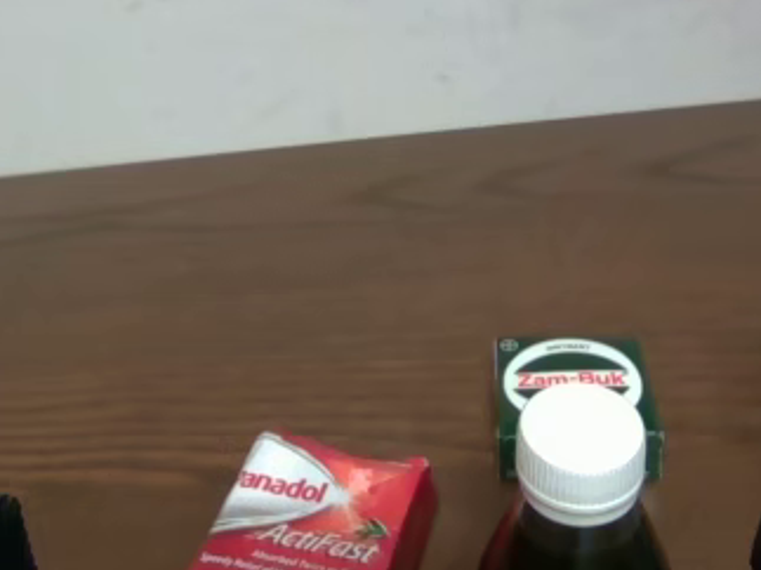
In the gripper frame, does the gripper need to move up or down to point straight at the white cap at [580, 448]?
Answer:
Down.
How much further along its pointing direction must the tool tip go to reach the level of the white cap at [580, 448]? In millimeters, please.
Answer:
About 69 millimeters.
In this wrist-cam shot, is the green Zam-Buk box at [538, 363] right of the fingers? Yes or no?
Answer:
Yes.
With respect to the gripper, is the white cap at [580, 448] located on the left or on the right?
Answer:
Right.
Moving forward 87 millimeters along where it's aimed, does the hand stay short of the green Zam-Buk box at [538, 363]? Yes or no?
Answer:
Yes.
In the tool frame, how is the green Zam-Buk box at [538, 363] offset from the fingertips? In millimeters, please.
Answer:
71 millimeters right / 113 millimeters down / 204 millimeters forward.
